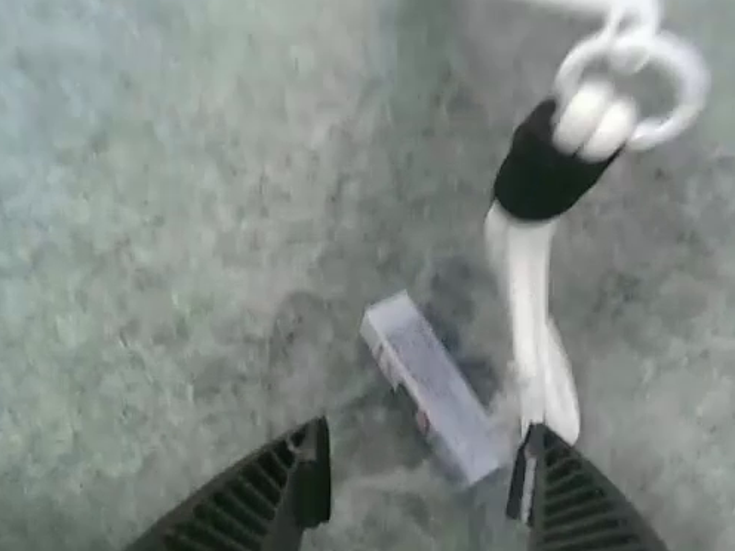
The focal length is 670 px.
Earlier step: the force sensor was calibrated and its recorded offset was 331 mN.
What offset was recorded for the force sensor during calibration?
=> The recorded force sensor offset was 331 mN.
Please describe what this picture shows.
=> Two dark gripper fingers are positioned above a mottled grey-green surface, on which lie a pale rectangular block and a white cord with a black band and a white ring.
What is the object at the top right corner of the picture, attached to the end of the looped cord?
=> A white ring
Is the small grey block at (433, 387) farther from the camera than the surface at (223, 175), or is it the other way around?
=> The surface at (223, 175) lies farther out.
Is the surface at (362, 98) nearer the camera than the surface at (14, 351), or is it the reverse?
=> That's the surface at (14, 351).
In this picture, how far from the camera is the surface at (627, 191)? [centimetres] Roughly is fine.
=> Maybe 23 centimetres.
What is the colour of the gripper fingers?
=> Black
